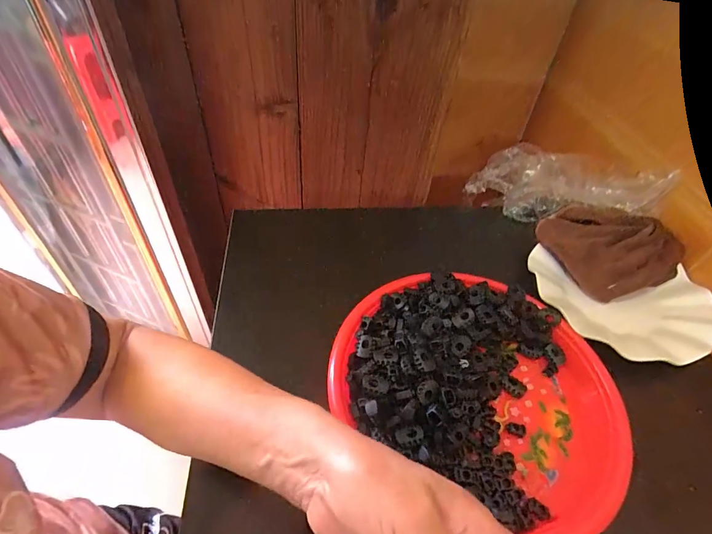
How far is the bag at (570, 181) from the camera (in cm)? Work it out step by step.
Edges: (472, 175), (657, 209)
Physical span ≈ 25.1 cm
Span in the image = √((657 − 472)² + (209 − 175)²) = 188 px
Focal length ≈ 380 px
Depth = focal length × physical span ÷ span in the image = 380 × 25.1 ÷ 188 = 50.7 cm
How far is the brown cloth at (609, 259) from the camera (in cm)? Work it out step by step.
Edges: (541, 245), (683, 245)
Physical span ≈ 16.4 cm
Span in the image = 683 − 541 = 142 px
Depth = focal length × physical span ÷ span in the image = 380 × 16.4 ÷ 142 = 43.9 cm
